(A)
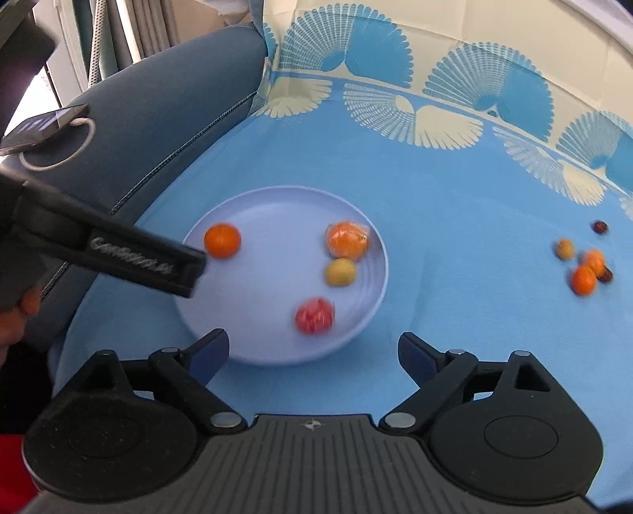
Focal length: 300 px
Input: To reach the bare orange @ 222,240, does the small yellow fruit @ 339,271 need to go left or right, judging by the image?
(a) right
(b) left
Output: b
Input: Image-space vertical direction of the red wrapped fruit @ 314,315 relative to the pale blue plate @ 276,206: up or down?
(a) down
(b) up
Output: a
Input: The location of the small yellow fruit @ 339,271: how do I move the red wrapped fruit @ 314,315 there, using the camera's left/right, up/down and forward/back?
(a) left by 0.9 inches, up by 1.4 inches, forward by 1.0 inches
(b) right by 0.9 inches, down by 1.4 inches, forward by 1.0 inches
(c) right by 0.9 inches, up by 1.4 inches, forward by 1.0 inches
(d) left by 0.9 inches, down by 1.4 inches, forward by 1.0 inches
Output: c
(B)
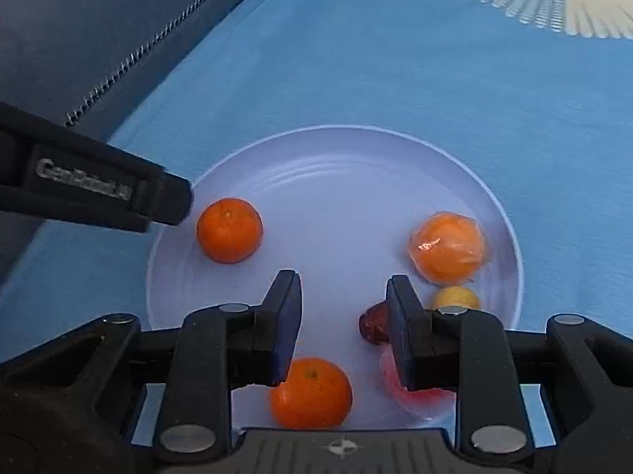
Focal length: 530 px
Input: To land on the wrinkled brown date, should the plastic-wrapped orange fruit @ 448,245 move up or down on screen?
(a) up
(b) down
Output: b
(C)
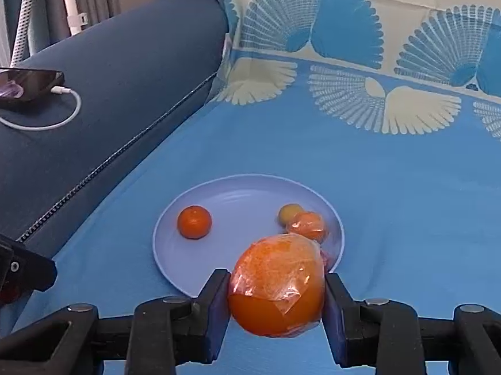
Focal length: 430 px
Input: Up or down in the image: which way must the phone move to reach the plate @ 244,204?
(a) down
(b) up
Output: a
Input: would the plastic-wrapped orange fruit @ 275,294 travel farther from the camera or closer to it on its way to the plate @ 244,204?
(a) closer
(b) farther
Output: b
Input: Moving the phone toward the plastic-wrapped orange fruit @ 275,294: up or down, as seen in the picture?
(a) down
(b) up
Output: a
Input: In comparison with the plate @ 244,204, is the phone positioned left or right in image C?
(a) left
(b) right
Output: a
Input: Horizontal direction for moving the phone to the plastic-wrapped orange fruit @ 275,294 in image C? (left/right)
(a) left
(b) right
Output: b
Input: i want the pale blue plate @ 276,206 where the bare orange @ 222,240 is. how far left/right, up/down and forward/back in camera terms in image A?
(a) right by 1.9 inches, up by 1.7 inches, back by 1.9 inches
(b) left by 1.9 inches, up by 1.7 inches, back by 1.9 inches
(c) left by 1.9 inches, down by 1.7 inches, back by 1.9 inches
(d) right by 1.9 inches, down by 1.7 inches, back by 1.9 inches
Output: c
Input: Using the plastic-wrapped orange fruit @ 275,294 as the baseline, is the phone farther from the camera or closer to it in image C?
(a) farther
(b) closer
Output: a
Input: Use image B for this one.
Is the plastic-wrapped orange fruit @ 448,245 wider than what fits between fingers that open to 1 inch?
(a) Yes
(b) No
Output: a
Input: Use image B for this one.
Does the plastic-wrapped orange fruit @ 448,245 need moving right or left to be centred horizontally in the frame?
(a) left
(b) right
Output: a
